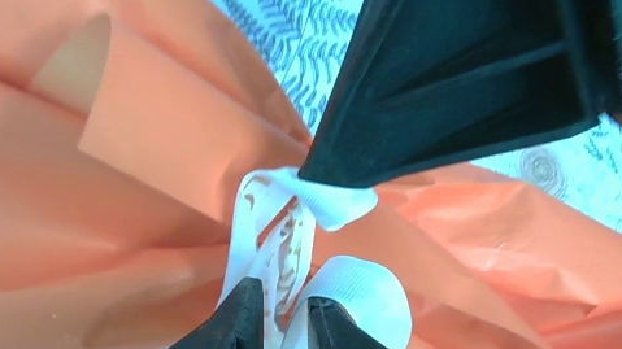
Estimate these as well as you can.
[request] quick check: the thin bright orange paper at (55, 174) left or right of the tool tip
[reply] left
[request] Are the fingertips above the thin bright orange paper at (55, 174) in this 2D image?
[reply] no
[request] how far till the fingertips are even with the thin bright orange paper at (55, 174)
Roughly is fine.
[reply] 4 cm
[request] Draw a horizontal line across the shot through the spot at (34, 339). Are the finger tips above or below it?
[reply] above
